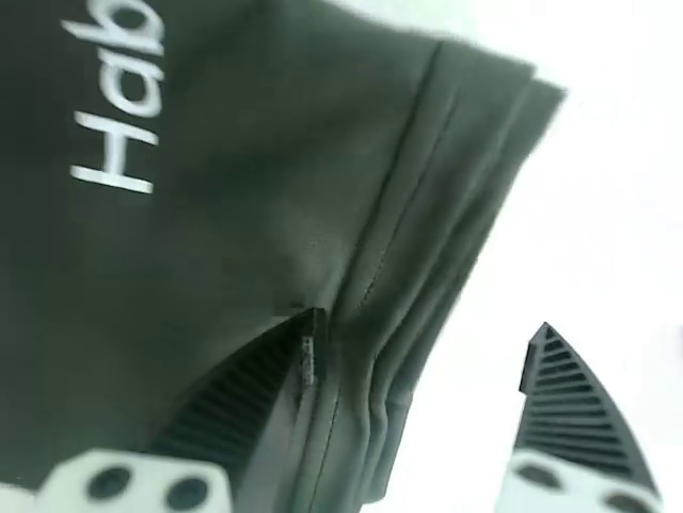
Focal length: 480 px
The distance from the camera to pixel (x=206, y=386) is 9.7 centimetres.
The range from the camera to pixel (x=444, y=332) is 16.0 centimetres.
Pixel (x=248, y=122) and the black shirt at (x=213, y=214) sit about 2.7 centimetres from each other.
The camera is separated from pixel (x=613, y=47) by 12.3 centimetres.
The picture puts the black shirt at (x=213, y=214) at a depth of 13.6 centimetres.
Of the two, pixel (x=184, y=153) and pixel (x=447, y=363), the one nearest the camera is pixel (x=184, y=153).
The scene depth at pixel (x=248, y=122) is 12.9 centimetres.
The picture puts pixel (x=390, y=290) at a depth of 14.9 centimetres.
